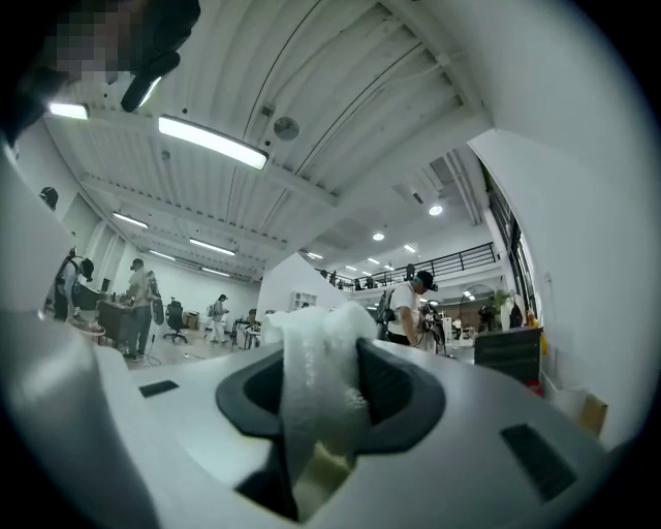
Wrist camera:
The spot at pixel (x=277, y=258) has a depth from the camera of 4068 mm.
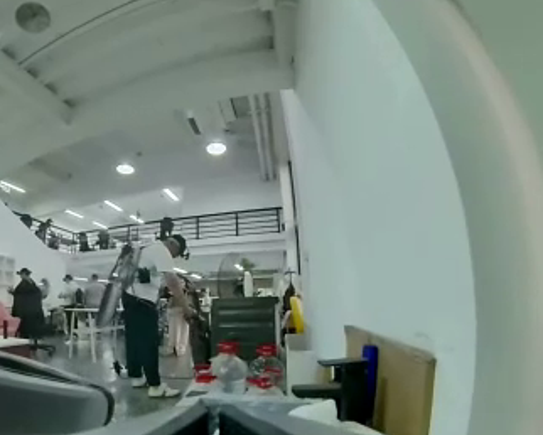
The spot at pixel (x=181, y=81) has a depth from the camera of 1860 mm.
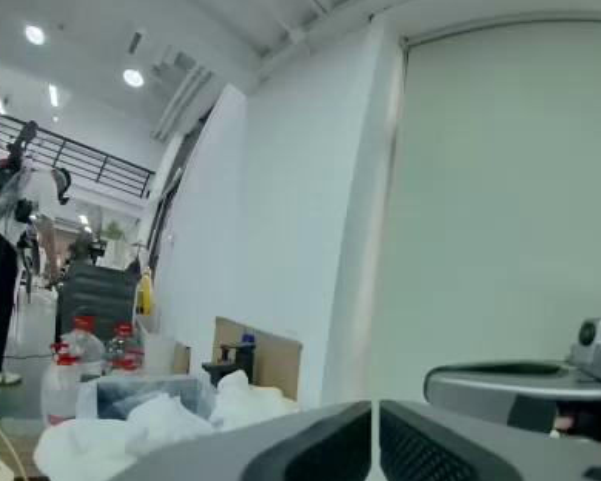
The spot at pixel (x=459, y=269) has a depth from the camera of 513 mm.
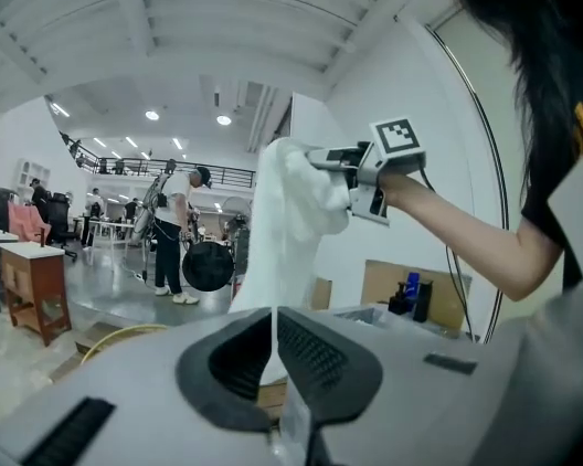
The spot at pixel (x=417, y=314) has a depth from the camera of 559 mm.
